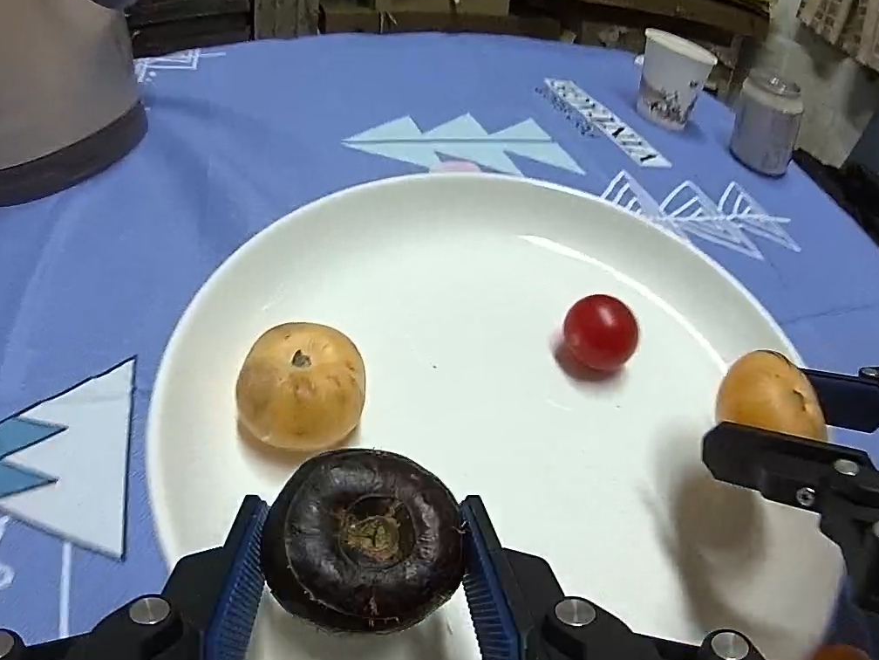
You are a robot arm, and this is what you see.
Could you estimate how far the white plate at (451,278) is from the camera? Report lengths in centimeters. Answer: 23.6 centimeters
How far away does the paper cup at (678,65) sit from the point where this was shot? Report lengths in centimeters. Answer: 35.8 centimeters
Please compute the straight-line distance between the paper cup at (678,65) and the dark purple round fruit at (364,529). Report lengths in centimeters. Answer: 48.6 centimeters
Measure the width of the dark purple round fruit at (364,529) from the image. Report lengths in centimeters. Answer: 4.1 centimeters
